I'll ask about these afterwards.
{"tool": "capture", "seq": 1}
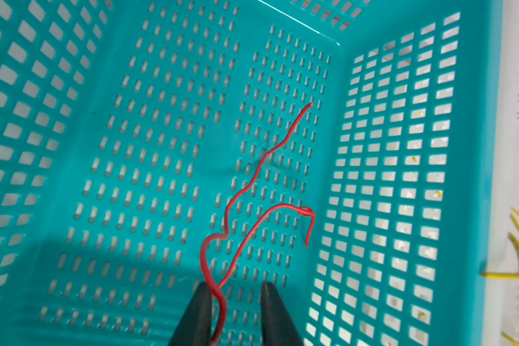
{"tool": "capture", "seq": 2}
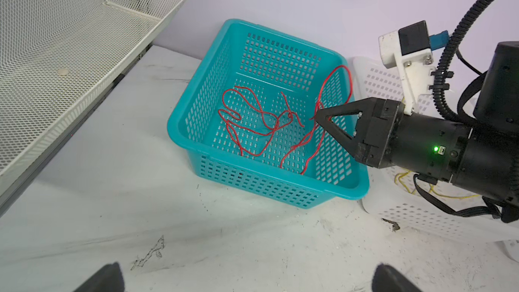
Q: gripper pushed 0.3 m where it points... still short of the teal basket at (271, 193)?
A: no
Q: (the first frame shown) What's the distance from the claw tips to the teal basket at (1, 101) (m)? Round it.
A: 0.13 m
